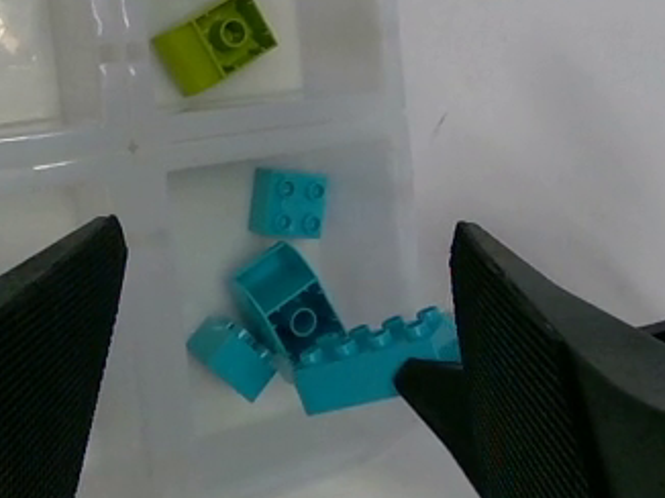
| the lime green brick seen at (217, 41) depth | 0.374 m. |
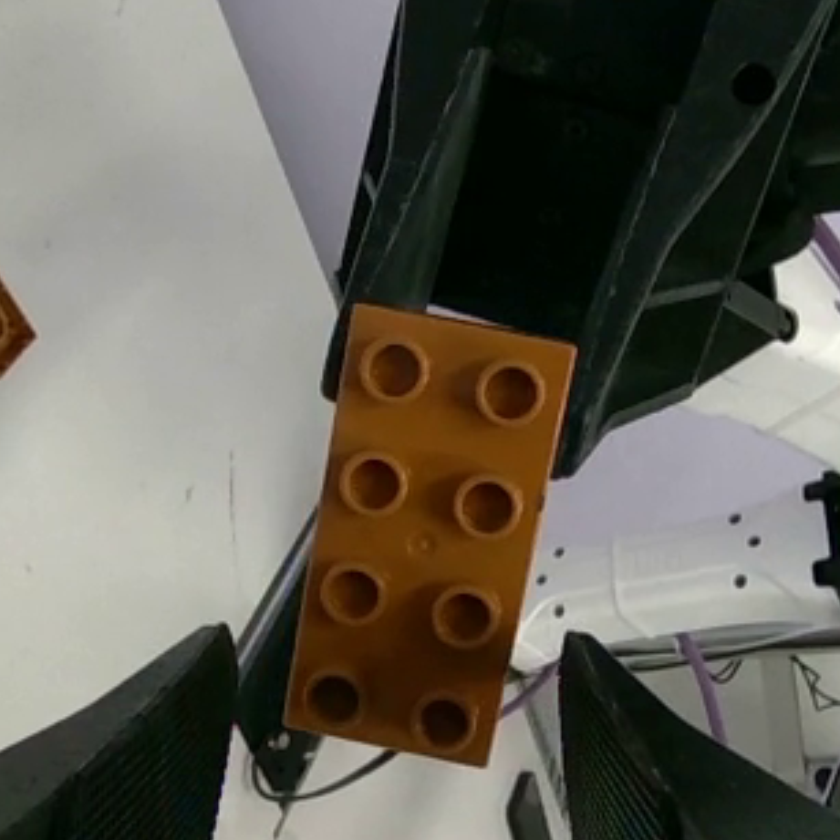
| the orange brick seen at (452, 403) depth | 0.143 m. |
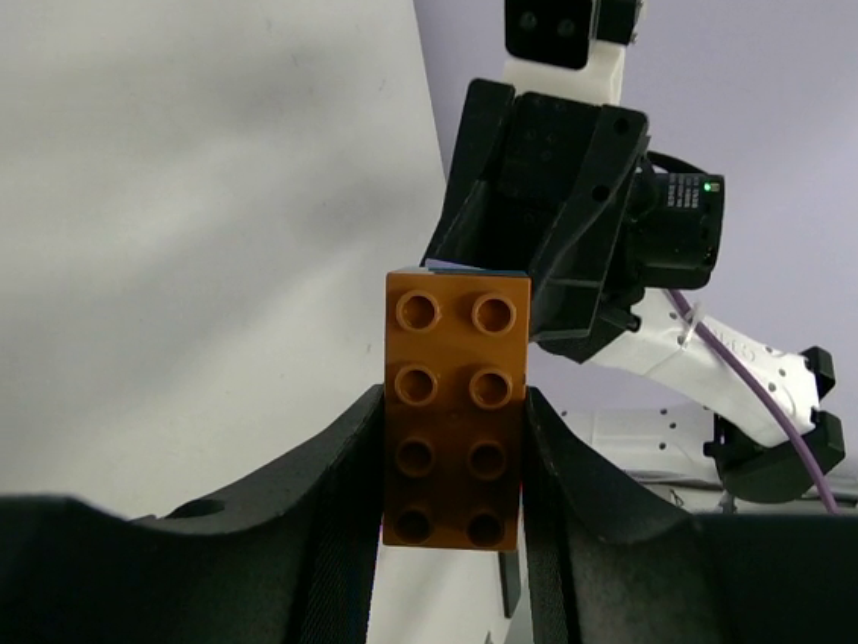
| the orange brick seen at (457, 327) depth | 0.125 m. |
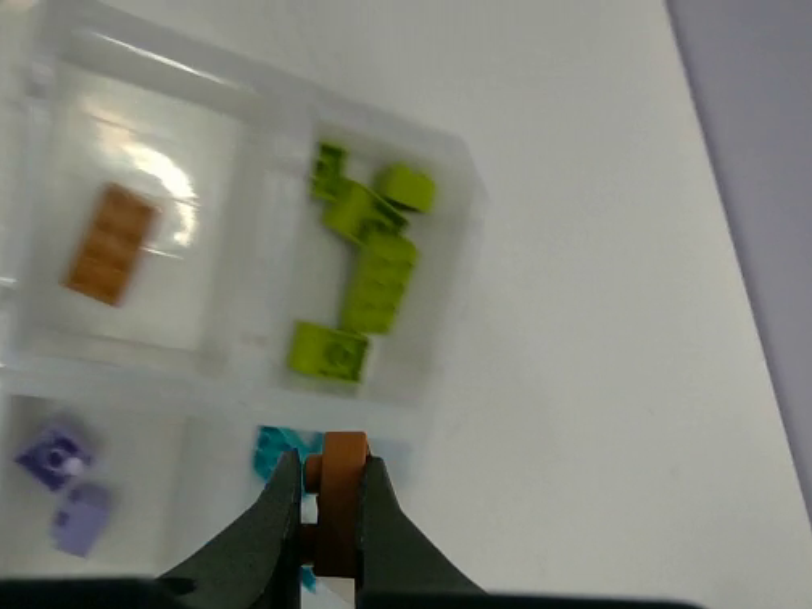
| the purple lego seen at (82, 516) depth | 0.375 m. |
